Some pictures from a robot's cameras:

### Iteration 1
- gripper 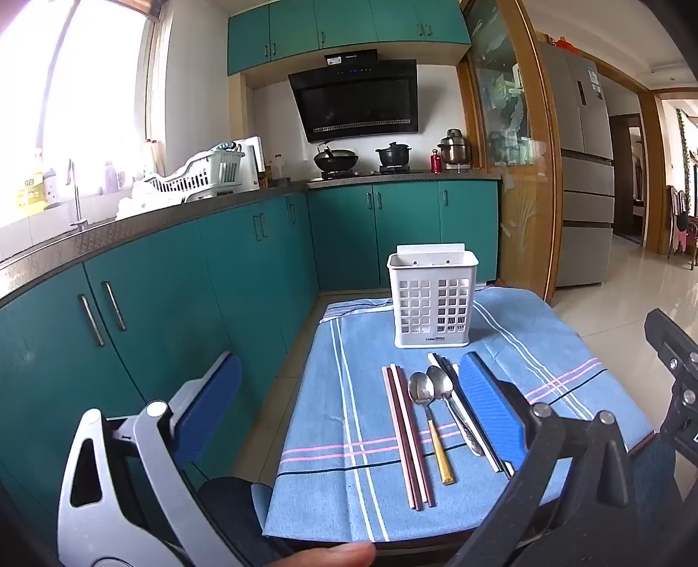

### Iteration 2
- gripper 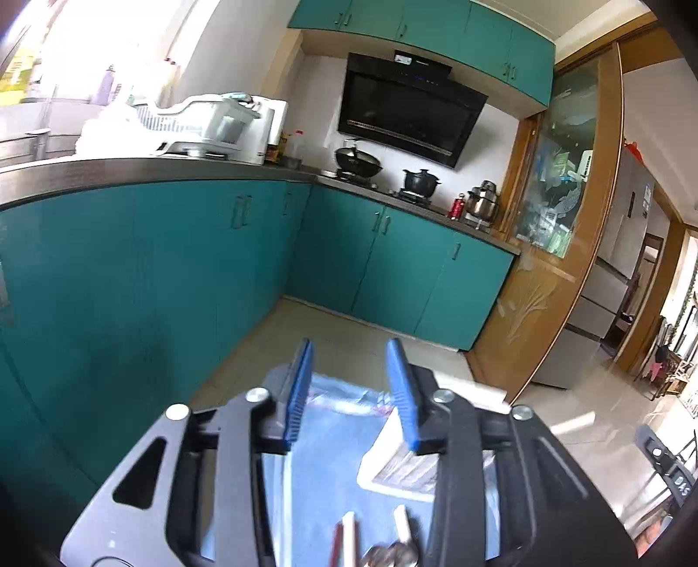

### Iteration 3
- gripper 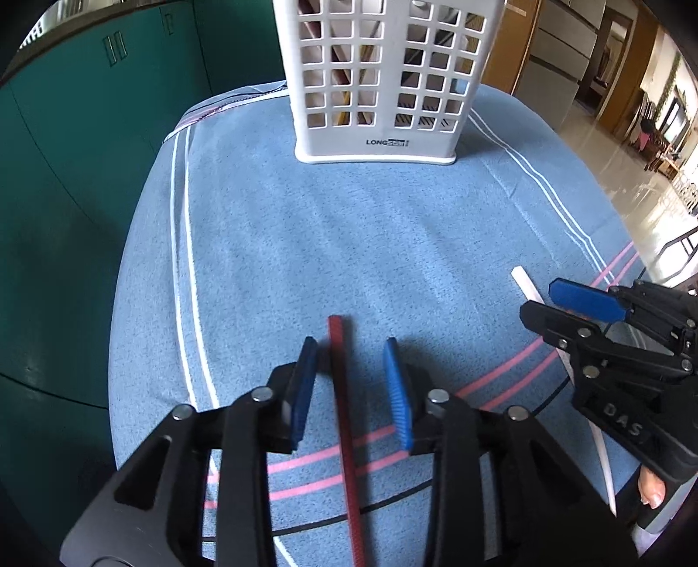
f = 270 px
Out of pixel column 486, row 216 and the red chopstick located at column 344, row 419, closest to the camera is the red chopstick located at column 344, row 419.
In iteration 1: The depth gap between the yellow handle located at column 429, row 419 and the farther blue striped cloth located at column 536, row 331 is 5 in.
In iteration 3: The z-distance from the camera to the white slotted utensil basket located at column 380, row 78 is 5 in.
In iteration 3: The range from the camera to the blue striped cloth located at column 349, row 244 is 6 in.
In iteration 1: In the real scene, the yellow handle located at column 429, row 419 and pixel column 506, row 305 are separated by 14 in, point to point.
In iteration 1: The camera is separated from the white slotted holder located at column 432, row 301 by 17 in.
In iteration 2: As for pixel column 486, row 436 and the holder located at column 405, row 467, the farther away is the holder located at column 405, row 467.
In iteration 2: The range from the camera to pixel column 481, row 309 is 61 in.
